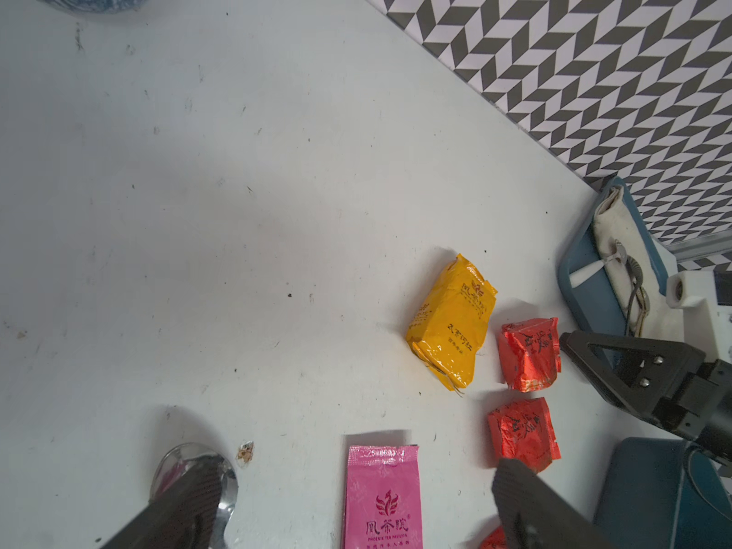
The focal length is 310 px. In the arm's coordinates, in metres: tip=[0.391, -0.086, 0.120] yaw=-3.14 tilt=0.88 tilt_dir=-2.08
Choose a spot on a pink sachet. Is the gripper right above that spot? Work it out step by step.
Pink sachet: pixel (383, 499)
Where the gripper would land: (240, 417)
Gap right in the picture ~ 0.098 m
Gap up in the picture ~ -0.054 m
Picture right, in the arm's axes = (cos(yaw), sin(yaw)) = (cos(-3.14), sin(-3.14)) = (-1.000, -0.002)
Picture up, in the arm's axes = (-sin(yaw), cos(yaw)) = (0.002, -1.000)
Move = gap right * picture right + gap up * picture up = 0.098 * (-1.000, -0.002) + (-0.054) * (0.002, -1.000) = (-0.098, 0.054) m
Goal = tip + move = (0.391, -0.086) + (-0.098, 0.054) = (0.293, -0.032) m
Distance to move = sqrt((-0.098)**2 + 0.054**2) = 0.112 m
Lined up (within 0.02 m)? 0.112 >= 0.02, so no
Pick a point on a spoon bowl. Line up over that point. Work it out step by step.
Spoon bowl: pixel (180, 460)
Where the gripper would land: (240, 417)
Gap right in the picture ~ -0.031 m
Gap up in the picture ~ -0.016 m
Picture right, in the arm's axes = (cos(yaw), sin(yaw)) = (cos(-3.14), sin(-3.14)) = (-1.000, -0.002)
Picture up, in the arm's axes = (-sin(yaw), cos(yaw)) = (0.002, -1.000)
Move = gap right * picture right + gap up * picture up = -0.031 * (-1.000, -0.002) + (-0.016) * (0.002, -1.000) = (0.031, 0.016) m
Goal = tip + move = (0.391, -0.086) + (0.031, 0.016) = (0.422, -0.070) m
Distance to move = sqrt(0.031**2 + 0.016**2) = 0.035 m
Lined up before the move (within 0.02 m)? 0.035 >= 0.02, so no
